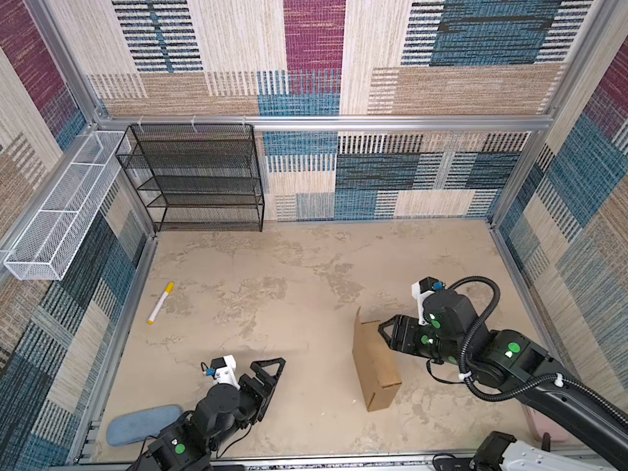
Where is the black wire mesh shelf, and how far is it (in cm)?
(191, 176), 112.6 cm
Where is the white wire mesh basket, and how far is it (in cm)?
(49, 245), 71.8 cm
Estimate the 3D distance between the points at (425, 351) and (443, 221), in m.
0.751
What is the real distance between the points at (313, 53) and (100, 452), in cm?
102.5
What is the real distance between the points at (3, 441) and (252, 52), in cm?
93.8
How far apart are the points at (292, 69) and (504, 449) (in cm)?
92.9
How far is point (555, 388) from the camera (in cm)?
46.5
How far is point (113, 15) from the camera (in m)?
0.774
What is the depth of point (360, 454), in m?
0.802
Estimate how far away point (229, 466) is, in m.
0.767
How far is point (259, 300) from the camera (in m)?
1.045
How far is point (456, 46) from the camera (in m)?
0.851
